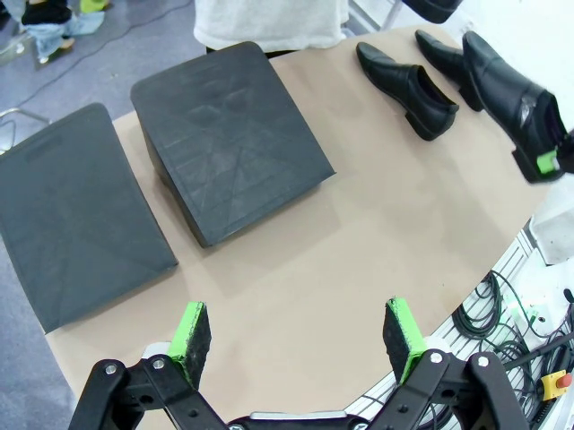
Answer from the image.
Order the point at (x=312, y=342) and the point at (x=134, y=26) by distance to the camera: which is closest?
The point at (x=312, y=342) sits closer.
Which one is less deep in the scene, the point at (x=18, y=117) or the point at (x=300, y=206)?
The point at (x=300, y=206) is closest.
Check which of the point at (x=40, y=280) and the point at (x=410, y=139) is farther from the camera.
I think the point at (x=410, y=139).
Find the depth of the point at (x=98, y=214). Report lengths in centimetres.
The point at (x=98, y=214) sits about 36.0 centimeters away.
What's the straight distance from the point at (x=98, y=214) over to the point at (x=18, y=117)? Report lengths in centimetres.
It comes to 158.7 centimeters.
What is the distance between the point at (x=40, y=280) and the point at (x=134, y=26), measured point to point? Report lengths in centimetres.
approx 185.4 centimeters
